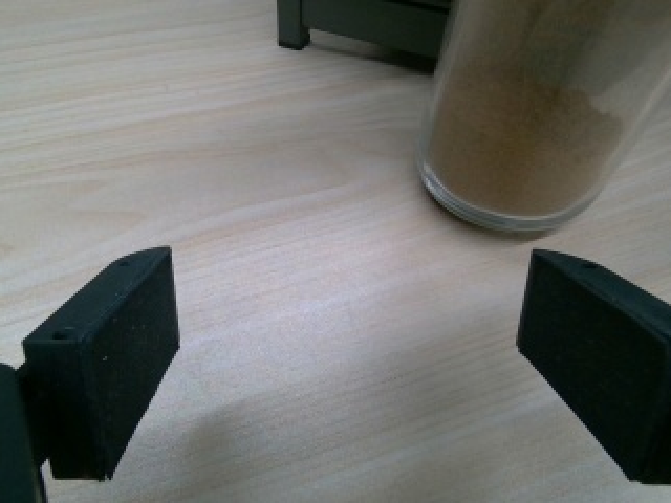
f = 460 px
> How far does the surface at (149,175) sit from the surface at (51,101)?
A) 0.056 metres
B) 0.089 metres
B
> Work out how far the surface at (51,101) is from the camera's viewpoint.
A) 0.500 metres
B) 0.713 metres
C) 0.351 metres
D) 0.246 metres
D
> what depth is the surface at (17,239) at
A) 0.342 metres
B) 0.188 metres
B
